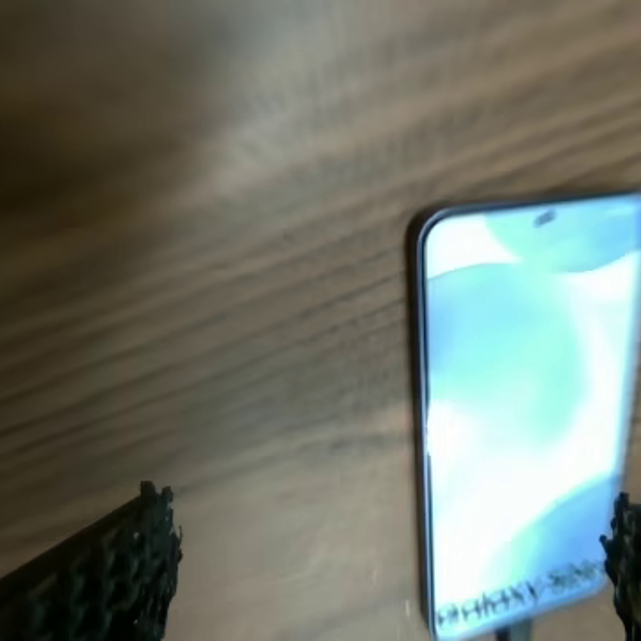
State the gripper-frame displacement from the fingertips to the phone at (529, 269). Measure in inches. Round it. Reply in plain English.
You'd move 2 inches to the right, 0 inches up and 3 inches forward.
